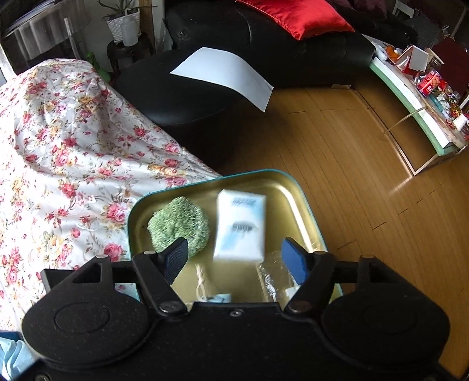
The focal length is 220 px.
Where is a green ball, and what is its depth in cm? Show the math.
Location: (181, 219)
Opposite edges: (163, 208), (196, 253)
Span in pixels = √((196 − 163)² + (253 − 208)²) = 56 px
Actual span ≈ 5.3 cm
Distance = focal length × actual span ÷ span in pixels = 220 × 5.3 ÷ 56 = 20.8 cm
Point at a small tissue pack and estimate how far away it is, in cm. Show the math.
Location: (240, 210)
Opposite edges: (238, 260), (242, 192)
Span in pixels = √((242 − 238)² + (260 − 192)²) = 68 px
Actual span ≈ 7.4 cm
Distance = focal length × actual span ÷ span in pixels = 220 × 7.4 ÷ 68 = 23.9 cm
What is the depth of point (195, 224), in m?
0.20
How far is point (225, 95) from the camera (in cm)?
46.9
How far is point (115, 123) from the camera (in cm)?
33.6
